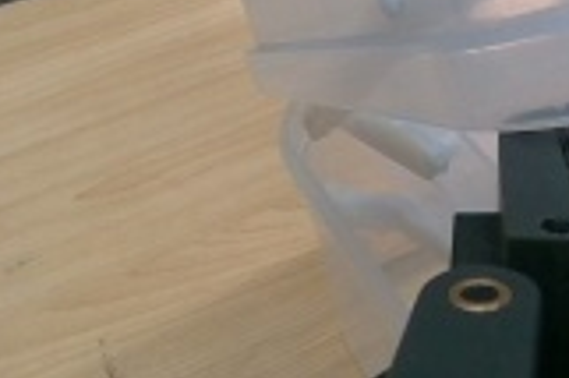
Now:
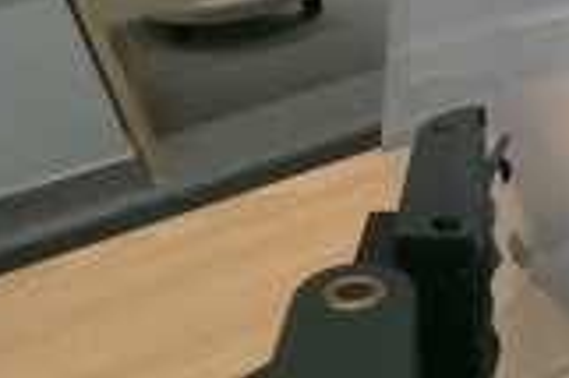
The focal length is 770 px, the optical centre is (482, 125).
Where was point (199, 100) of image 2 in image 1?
out of view
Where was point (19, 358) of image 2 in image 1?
out of view
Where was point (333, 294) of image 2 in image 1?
on the gripper
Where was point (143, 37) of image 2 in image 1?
out of view
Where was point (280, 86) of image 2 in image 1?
out of view
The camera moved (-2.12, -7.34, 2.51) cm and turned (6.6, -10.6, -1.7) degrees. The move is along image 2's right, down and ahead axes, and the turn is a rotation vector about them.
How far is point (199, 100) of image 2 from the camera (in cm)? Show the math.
In image 1: out of view, so can't triangulate
Depth ≈ 169.4 cm
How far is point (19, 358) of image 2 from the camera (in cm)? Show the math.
In image 1: out of view, so can't triangulate
Depth ≈ 38.6 cm
